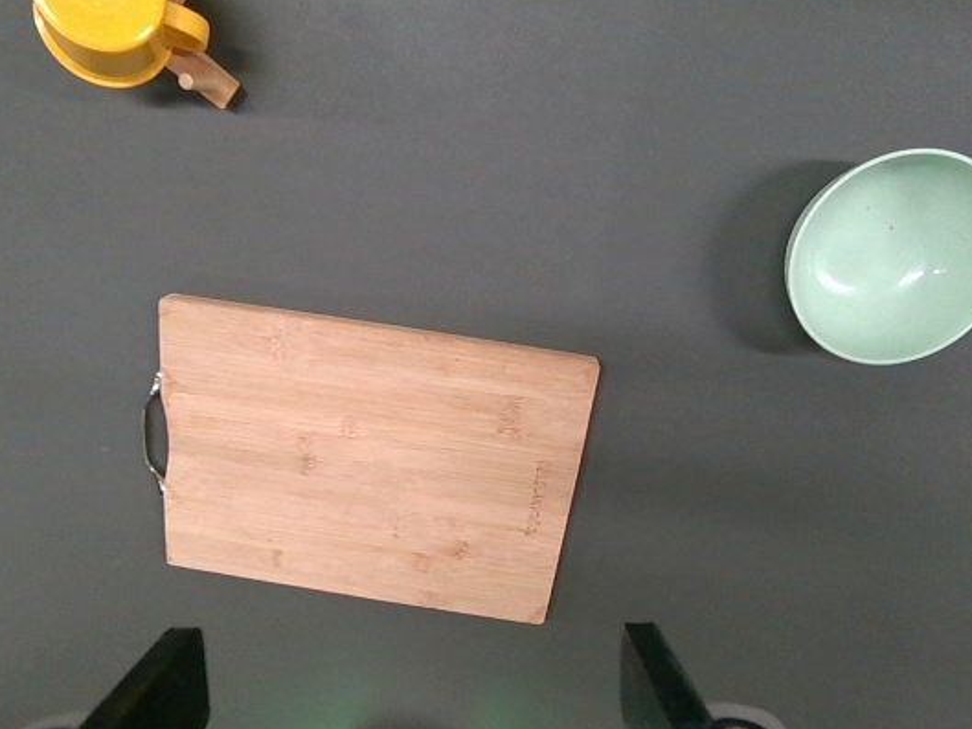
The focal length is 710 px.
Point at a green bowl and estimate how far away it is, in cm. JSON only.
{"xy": [903, 248], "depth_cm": 47.8}
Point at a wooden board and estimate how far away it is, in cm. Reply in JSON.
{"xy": [355, 458], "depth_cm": 56.1}
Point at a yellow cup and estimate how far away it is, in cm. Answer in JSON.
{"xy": [107, 19], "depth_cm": 37.8}
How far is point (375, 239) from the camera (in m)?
0.51
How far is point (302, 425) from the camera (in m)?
0.55
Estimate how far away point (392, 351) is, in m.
0.53
